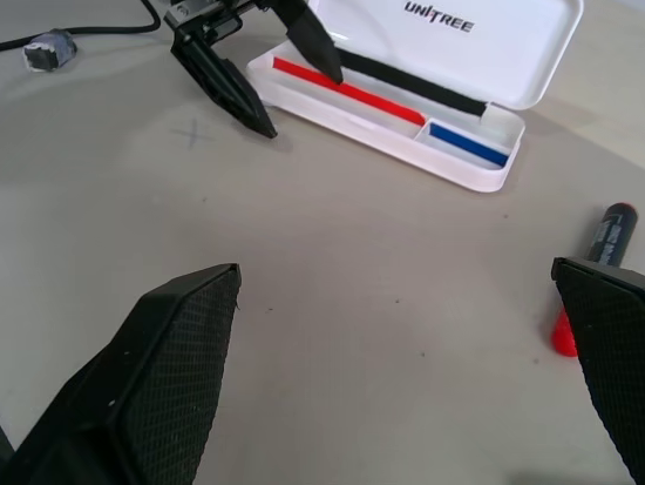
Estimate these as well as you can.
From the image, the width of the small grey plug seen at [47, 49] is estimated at 3.4 centimetres.
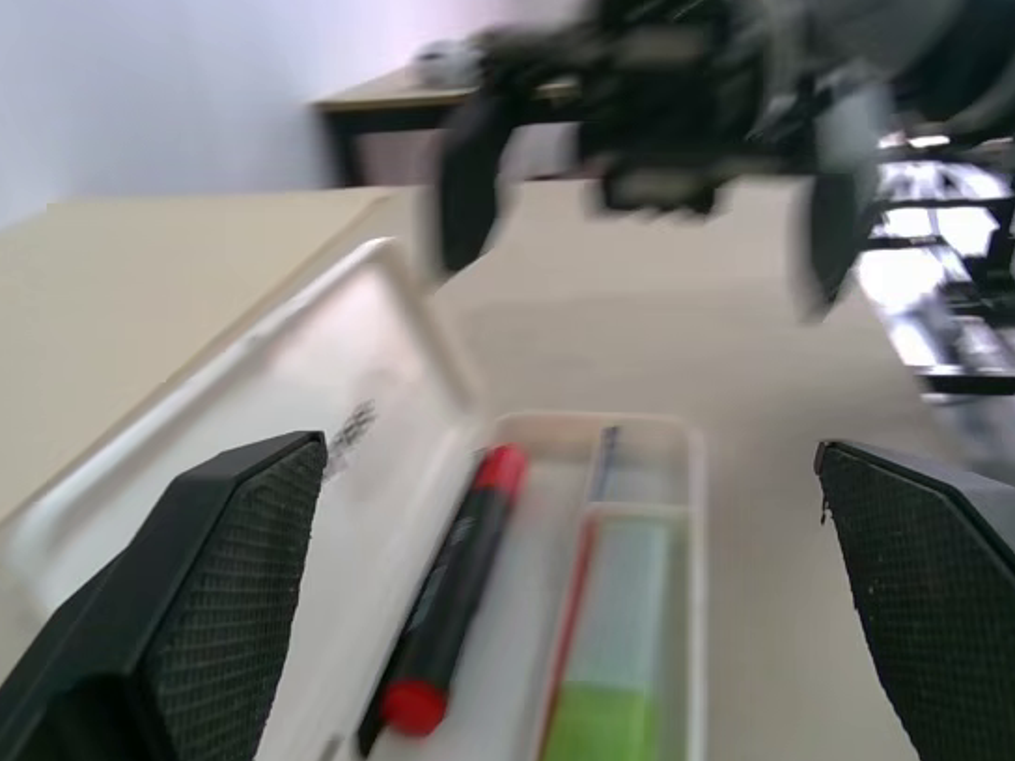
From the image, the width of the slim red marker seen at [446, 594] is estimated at 2.2 centimetres.
